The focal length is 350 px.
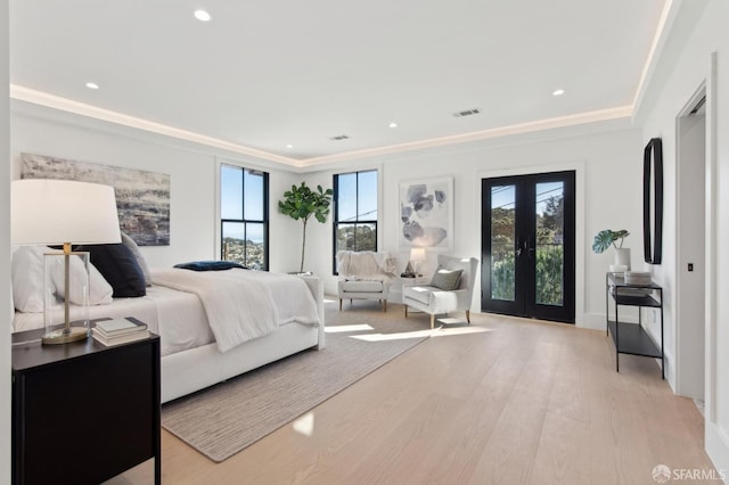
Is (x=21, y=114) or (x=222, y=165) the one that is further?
(x=222, y=165)

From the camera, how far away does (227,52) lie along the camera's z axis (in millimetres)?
2953

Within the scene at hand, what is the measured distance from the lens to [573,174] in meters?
4.71

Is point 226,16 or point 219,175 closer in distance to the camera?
point 226,16

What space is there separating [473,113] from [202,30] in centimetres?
312

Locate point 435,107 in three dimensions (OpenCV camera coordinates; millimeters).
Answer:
(850, -1612, 4227)

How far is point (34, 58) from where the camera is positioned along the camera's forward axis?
3021 millimetres

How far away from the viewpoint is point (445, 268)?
5188 mm

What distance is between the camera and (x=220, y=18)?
2502mm

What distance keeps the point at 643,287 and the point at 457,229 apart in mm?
2747

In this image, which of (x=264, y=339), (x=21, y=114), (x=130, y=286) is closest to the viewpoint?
(x=130, y=286)

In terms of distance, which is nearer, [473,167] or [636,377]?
[636,377]

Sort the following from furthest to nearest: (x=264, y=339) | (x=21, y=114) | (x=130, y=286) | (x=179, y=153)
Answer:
(x=179, y=153)
(x=21, y=114)
(x=264, y=339)
(x=130, y=286)

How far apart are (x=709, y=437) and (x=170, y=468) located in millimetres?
2866

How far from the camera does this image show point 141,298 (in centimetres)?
250

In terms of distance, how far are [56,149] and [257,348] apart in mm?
3456

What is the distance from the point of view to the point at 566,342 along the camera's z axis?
13.0 feet

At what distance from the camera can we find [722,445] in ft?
5.77

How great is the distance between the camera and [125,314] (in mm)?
2213

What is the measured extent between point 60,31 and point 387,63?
8.25ft

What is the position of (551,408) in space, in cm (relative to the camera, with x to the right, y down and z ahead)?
(130, 115, 245)

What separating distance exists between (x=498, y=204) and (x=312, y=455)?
4392 millimetres

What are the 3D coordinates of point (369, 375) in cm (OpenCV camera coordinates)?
(4, 114, 304)
